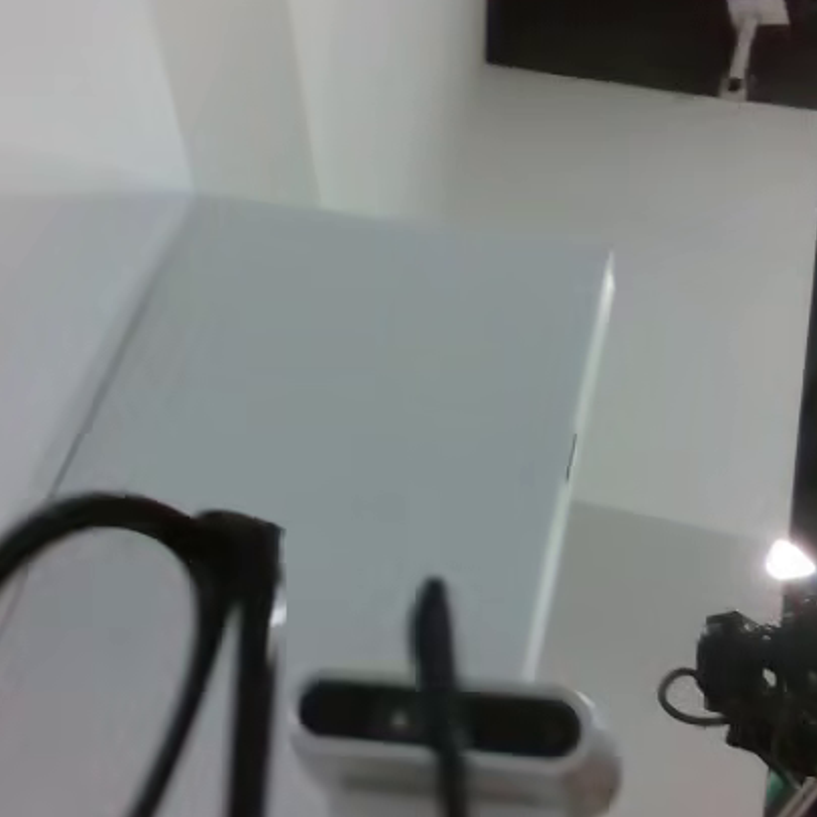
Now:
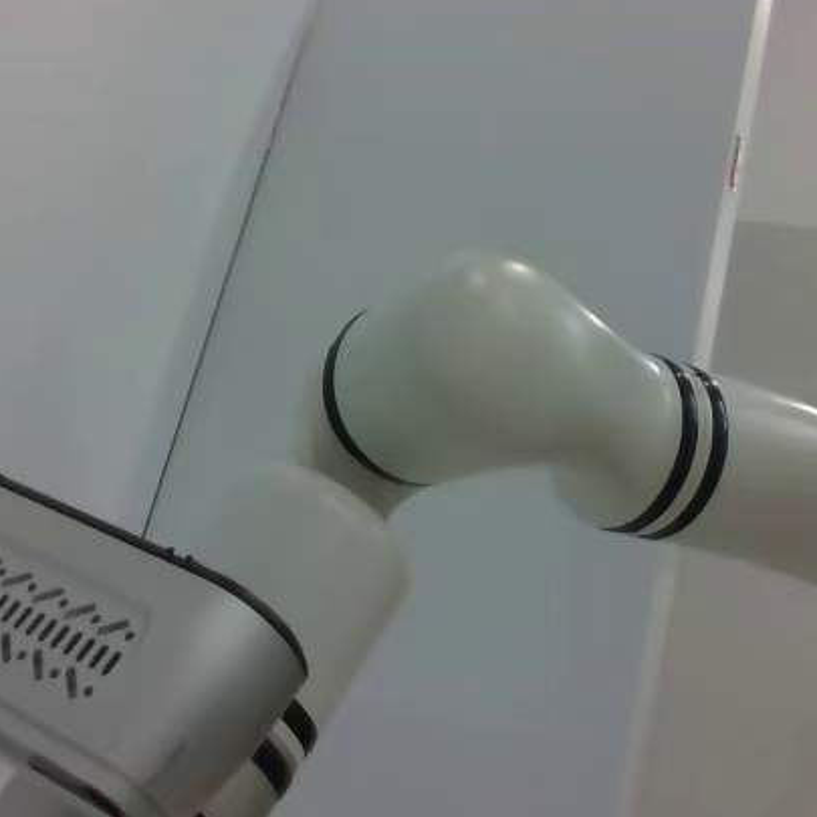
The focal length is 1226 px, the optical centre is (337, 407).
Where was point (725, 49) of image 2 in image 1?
[568, 347]
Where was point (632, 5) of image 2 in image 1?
[483, 292]
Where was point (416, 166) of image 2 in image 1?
[260, 418]
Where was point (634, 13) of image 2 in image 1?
[484, 300]
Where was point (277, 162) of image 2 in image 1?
[115, 395]
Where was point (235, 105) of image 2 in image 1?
[79, 333]
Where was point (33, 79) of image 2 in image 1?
out of view
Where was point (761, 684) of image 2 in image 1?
out of view
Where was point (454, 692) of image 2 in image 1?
out of view
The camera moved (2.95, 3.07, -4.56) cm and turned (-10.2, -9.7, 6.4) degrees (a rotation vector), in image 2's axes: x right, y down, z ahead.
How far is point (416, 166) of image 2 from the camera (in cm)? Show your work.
Same point in image 1: (260, 418)
Lens distortion: small
Corrected for the turn = (260, 418) rotated by (10.2, 9.7, -6.4) degrees = (458, 194)
Shift in x = 458 - 416 = 42 px
Pixels from centre = 458 - 337 = 121 px
Depth = (focal length * move right - pixels from centre * move ahead) / shift = (1226 * 2.95 - 121 * (-4.56)) / 42 = (3616.7 - (-551.76)) / 42 = 4168.46 / 42 = 99.2 cm
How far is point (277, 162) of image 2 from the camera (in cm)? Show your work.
Same point in image 1: (115, 395)
Lens distortion: small
Corrected for the turn = (115, 395) rotated by (10.2, 9.7, -6.4) degrees = (311, 189)
Shift in x = 311 - 277 = 34 px
Pixels from centre = 311 - 337 = -26 px
Depth = (focal length * move right - pixels from centre * move ahead) / shift = (1226 * 2.95 - (-26) * (-4.56)) / 34 = (3616.7 - 118.56) / 34 = 3498.14 / 34 = 102.9 cm
